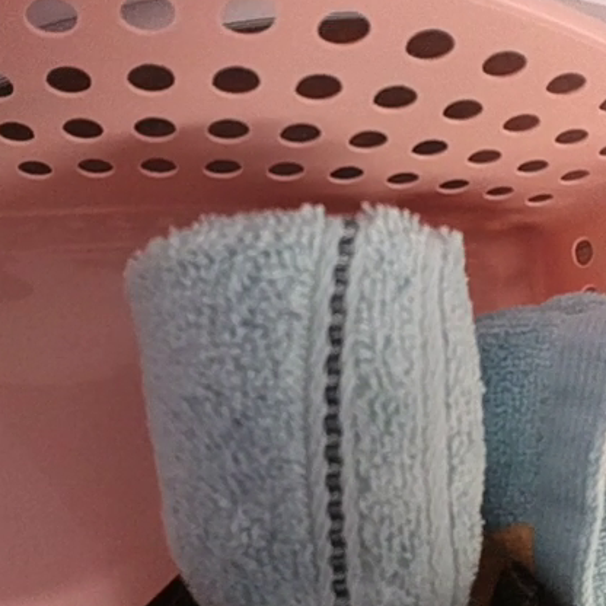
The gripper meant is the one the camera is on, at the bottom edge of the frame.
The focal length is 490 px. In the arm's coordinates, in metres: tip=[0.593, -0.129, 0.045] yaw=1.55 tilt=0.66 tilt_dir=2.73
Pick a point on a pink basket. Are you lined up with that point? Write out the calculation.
Pink basket: pixel (3, 414)
Going straight down, the gripper lands at: (354, 593)
Gap right in the image ≈ -0.084 m
Gap up in the image ≈ 0.035 m
Image right, in the arm's axes = (cos(yaw), sin(yaw)) = (cos(1.55), sin(1.55)) = (0.021, 1.000)
Image up, in the arm's axes = (-sin(yaw), cos(yaw)) = (-1.000, 0.021)
Move = gap right × image right + gap up × image up = -0.084 × (0.021, 1.000) + 0.035 × (-1.000, 0.021) = (-0.037, -0.083) m
New position = tip + move = (0.593, -0.129) + (-0.037, -0.083) = (0.556, -0.212) m
Distance to move = √((-0.037)² + (-0.083)²) = 0.091 m
Lined up (within 0.02 m)? 0.091 ≥ 0.02, so no
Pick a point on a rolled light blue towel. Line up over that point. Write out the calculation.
Rolled light blue towel: pixel (315, 414)
Going straight down, the gripper lands at: (354, 593)
Gap right in the image ≈ -0.016 m
Gap up in the image ≈ 0.038 m
Image right, in the arm's axes = (cos(yaw), sin(yaw)) = (cos(1.55), sin(1.55)) = (0.021, 1.000)
Image up, in the arm's axes = (-sin(yaw), cos(yaw)) = (-1.000, 0.021)
Move = gap right × image right + gap up × image up = -0.016 × (0.021, 1.000) + 0.038 × (-1.000, 0.021) = (-0.038, -0.015) m
New position = tip + move = (0.593, -0.129) + (-0.038, -0.015) = (0.555, -0.144) m
Distance to move = √((-0.038)² + (-0.015)²) = 0.041 m
Already lined up (within 0.02 m)? 0.041 ≥ 0.02, so no
